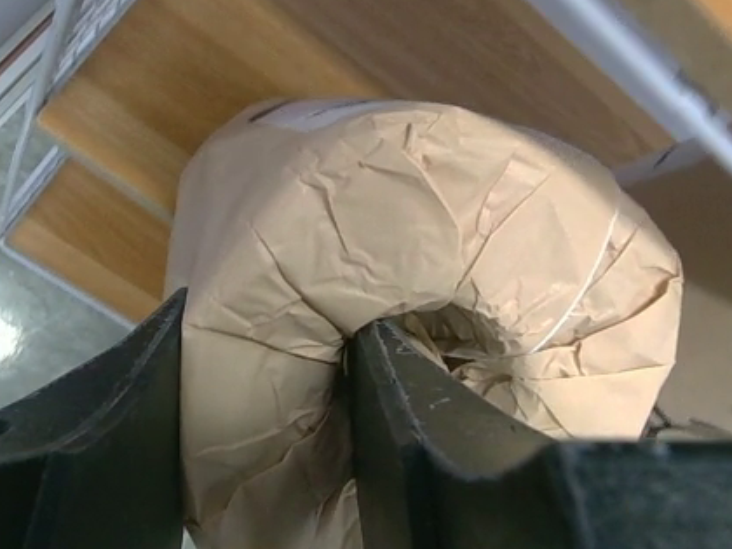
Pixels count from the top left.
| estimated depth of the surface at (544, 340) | 13.3 cm |
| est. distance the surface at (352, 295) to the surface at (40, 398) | 5.3 cm |
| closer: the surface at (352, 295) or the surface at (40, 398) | The surface at (40, 398) |
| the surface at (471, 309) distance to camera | 12.8 cm |
